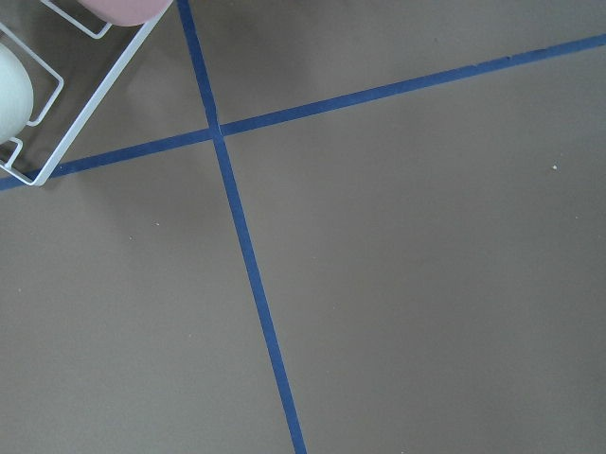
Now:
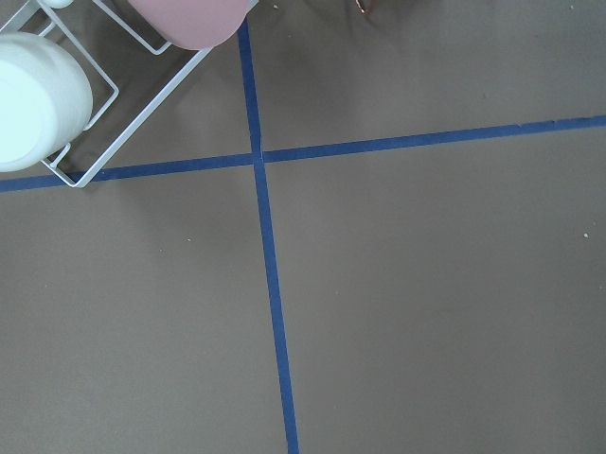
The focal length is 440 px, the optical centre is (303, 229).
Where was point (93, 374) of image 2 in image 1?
[80, 371]
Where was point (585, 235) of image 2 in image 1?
[554, 167]
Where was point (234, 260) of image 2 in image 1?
[206, 238]
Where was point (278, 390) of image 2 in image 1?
[269, 362]
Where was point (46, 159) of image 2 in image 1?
[1, 160]
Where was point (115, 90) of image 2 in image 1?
[59, 81]
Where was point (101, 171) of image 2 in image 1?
[59, 166]
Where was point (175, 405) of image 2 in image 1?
[168, 391]
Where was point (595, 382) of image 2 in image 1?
[582, 312]
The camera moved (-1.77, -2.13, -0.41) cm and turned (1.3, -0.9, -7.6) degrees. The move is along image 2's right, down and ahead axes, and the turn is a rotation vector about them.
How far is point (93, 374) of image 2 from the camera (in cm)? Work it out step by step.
Match in image 1: (80, 371)
Lens distortion: small
Without the rotation = (80, 371) rotated by (-1.3, 0.9, 7.6) degrees = (70, 351)
Disparity in x = 70 − 93 = -23 px
Pixels from centre = 70 − 303 = -233 px
Depth = (focal length × move right − pixels from centre × move ahead) ÷ disparity = (440 × (-1.77) − (-233) × (-0.41)) ÷ (-23) = (-778.8 − 95.53) ÷ (-23) = -874.33 ÷ (-23) = 38.0 cm
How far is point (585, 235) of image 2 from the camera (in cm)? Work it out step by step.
Match in image 1: (554, 167)
Lens distortion: small
Without the rotation = (554, 167) rotated by (-1.3, 0.9, 7.6) degrees = (568, 211)
Disparity in y = 211 − 235 = -24 px
Pixels from centre = 211 − 229 = -18 px
Depth = (focal length × move down − pixels from centre × move ahead) ÷ disparity = (440 × (-2.13) − (-18) × (-0.41)) ÷ (-24) = (-937.2 − 7.38) ÷ (-24) = -944.58 ÷ (-24) = 39.4 cm
